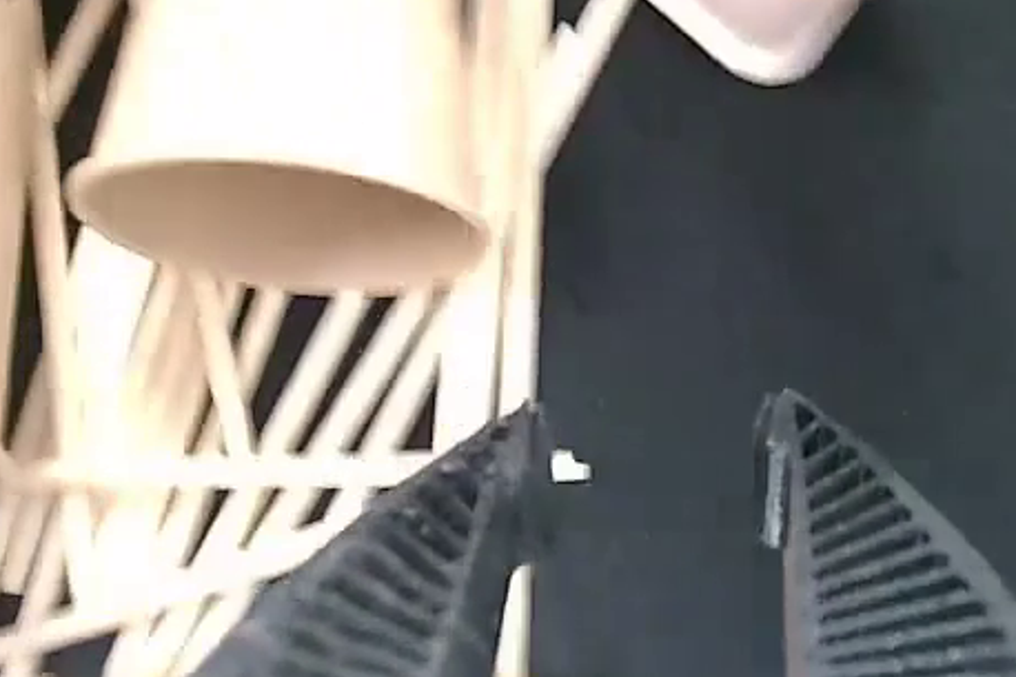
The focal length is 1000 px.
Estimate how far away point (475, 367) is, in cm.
23.8
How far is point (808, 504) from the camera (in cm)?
11.4
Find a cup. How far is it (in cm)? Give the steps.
Location: (302, 76)
Edges: (125, 39), (464, 39)
Apparent span = 464 - 125 = 339 px
Actual span ≈ 6.1 cm
Distance = focal length * actual span / apparent span = 1000 * 6.1 / 339 = 18.0 cm
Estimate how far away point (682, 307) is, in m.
0.252
